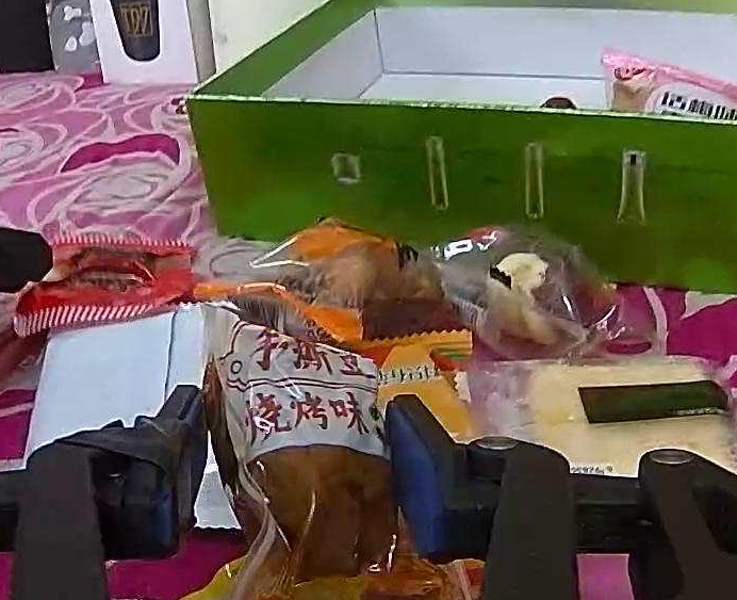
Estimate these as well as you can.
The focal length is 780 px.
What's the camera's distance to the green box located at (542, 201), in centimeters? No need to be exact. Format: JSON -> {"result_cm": 28}
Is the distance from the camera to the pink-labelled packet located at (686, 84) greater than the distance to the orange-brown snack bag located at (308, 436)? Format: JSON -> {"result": true}
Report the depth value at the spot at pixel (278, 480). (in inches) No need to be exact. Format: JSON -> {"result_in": 5}
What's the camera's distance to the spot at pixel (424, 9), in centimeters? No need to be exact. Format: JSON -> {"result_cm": 46}
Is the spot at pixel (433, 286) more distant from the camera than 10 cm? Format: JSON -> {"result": true}
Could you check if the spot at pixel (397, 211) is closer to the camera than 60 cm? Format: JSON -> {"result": true}
